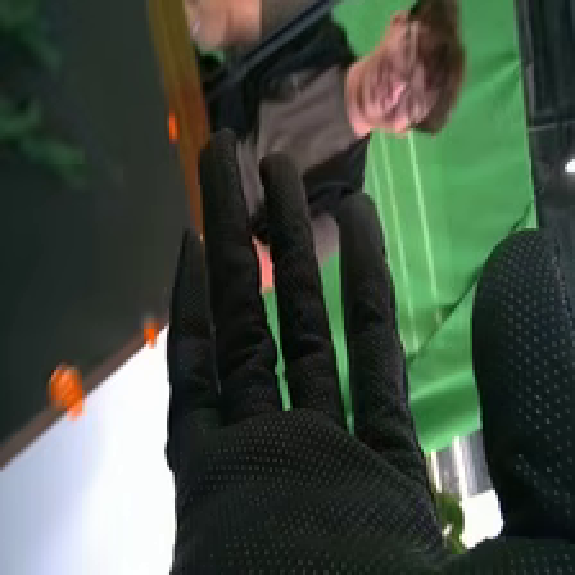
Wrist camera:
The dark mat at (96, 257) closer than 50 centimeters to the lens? Yes.
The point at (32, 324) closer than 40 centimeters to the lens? Yes.
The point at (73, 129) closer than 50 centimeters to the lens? Yes.
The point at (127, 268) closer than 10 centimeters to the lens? No.
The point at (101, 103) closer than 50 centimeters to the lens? Yes.
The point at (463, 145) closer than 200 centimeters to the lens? Yes.
